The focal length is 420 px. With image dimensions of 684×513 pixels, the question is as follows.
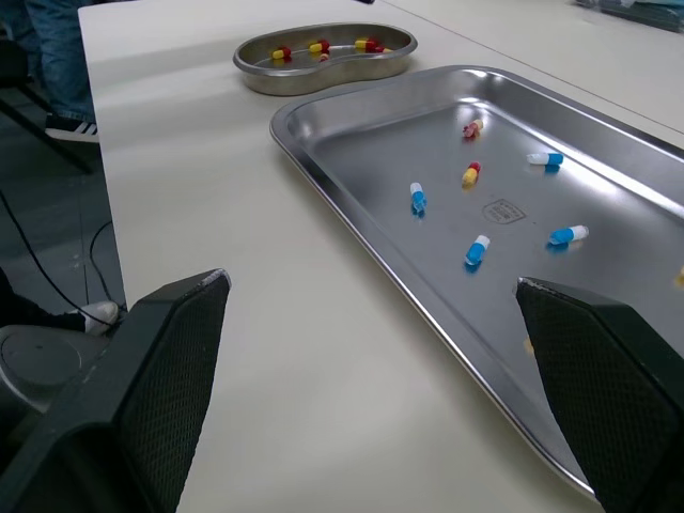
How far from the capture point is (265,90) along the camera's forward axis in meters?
0.379

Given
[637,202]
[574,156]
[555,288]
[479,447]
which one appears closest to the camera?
[555,288]

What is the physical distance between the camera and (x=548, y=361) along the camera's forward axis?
0.088 m

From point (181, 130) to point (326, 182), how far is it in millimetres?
165

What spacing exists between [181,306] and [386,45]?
44.7 cm

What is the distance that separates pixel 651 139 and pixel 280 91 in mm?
287

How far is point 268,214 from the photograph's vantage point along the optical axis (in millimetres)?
254

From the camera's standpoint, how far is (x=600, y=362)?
0.233 feet

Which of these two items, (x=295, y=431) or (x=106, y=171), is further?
(x=106, y=171)

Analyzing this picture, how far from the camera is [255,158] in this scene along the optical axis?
30.1 cm

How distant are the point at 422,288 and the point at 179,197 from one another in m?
0.174

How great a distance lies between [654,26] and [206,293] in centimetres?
66.1

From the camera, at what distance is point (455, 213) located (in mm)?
250

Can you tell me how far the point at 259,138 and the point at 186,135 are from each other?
0.060 metres

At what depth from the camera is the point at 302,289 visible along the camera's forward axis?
0.209 m

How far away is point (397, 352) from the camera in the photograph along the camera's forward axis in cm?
18.1

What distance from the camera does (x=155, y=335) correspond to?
0.066m

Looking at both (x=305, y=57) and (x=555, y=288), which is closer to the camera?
(x=555, y=288)

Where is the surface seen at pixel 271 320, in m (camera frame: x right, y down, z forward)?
(-0.033, 0.029, 0.195)

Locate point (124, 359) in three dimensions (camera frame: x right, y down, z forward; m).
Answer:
(-0.033, 0.015, 0.062)

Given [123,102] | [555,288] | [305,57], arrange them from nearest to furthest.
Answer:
[555,288] → [123,102] → [305,57]

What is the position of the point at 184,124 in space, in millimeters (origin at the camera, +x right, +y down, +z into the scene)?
(-131, -110, 342)

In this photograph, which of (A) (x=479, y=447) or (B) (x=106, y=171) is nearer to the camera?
(A) (x=479, y=447)
